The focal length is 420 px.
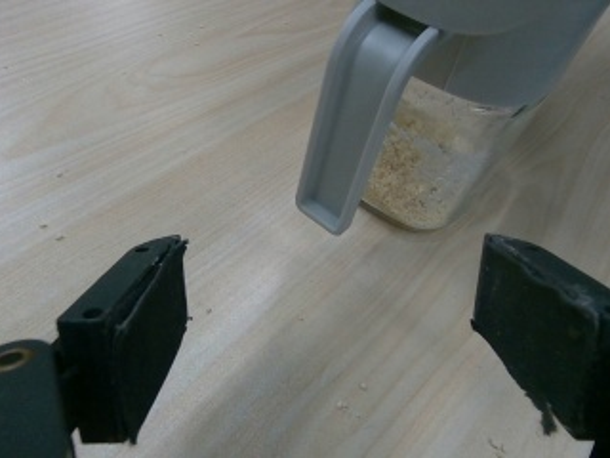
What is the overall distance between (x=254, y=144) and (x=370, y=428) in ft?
0.45

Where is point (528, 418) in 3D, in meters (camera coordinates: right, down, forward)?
(0.076, 0.064, 0.140)

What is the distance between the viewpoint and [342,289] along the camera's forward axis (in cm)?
16.1

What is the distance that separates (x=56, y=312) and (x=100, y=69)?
5.81 inches

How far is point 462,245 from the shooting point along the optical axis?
18.3 cm

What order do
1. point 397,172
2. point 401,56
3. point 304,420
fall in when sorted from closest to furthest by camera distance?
point 401,56, point 304,420, point 397,172

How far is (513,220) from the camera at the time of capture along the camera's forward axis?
19.7 centimetres

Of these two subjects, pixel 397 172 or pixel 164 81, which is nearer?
pixel 397 172

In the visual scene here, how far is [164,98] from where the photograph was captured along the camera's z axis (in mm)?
218

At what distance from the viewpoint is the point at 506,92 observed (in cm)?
12.6

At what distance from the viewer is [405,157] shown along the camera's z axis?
0.16m

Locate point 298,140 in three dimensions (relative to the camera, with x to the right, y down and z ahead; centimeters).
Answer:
(-0.3, -4.5, 21.2)

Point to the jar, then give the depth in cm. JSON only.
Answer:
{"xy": [435, 163], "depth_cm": 15.3}

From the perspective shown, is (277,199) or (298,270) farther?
(277,199)

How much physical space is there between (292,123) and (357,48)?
109mm

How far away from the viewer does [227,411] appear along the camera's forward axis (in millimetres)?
128

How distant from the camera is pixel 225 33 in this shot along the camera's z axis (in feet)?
0.88

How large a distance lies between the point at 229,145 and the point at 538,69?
5.22 inches
